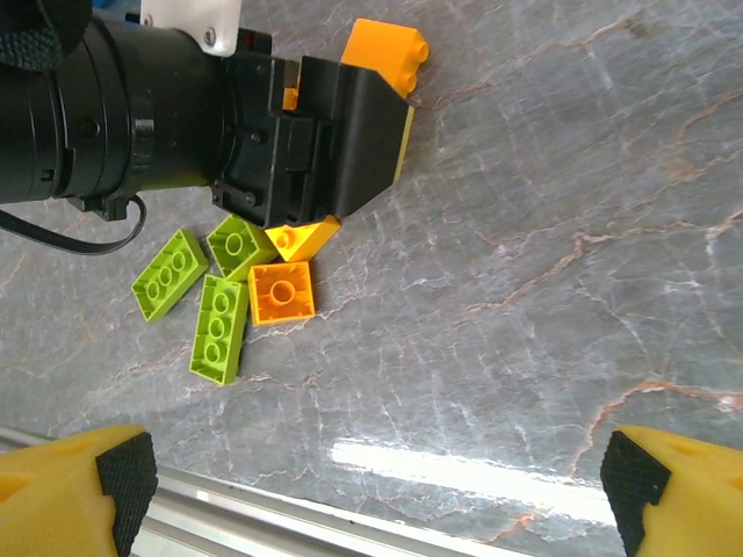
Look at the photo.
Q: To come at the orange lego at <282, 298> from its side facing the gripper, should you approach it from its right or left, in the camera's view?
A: right
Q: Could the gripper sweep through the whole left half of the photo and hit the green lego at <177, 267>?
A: yes
